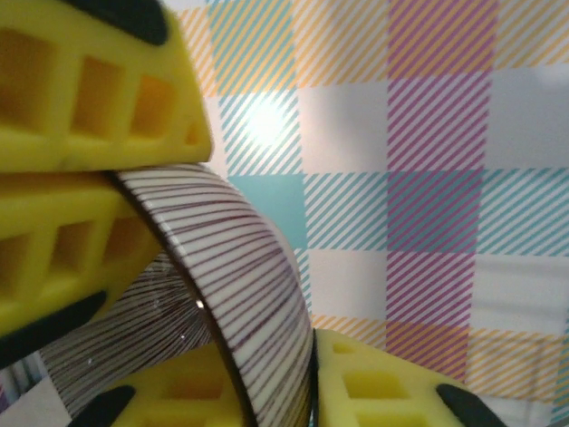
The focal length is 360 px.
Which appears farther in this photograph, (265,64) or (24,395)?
(24,395)

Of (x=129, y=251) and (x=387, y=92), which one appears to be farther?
(x=387, y=92)

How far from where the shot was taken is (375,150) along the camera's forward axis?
1.176 feet

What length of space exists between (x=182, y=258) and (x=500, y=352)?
1.459 feet

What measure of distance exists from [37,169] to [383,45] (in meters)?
0.343

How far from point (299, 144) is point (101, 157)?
33.7 cm

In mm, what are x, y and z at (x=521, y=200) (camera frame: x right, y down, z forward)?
(225, -12, 339)

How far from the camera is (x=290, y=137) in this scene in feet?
1.235

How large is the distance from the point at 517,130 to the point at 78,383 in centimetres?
37.0

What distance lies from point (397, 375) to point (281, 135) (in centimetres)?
33.1

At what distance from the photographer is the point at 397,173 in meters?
0.360

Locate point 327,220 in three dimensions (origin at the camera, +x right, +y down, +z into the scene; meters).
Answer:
(0.047, 0.008, 0.396)

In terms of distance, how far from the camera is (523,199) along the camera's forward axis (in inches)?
13.30

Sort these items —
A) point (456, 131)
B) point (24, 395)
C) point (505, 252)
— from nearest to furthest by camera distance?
point (456, 131) < point (505, 252) < point (24, 395)

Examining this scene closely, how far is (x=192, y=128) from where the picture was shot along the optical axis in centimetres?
6.9

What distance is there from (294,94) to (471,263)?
0.827ft

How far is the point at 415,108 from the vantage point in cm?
33.7

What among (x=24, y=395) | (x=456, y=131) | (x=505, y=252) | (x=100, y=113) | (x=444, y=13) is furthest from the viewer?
(x=24, y=395)

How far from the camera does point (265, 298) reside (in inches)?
2.61

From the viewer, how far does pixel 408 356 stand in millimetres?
422

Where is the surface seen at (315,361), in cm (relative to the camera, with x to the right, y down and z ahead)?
(0.6, 3.0, 7.3)

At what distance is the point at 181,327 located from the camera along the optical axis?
14.2 cm

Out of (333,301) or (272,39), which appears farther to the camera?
(333,301)
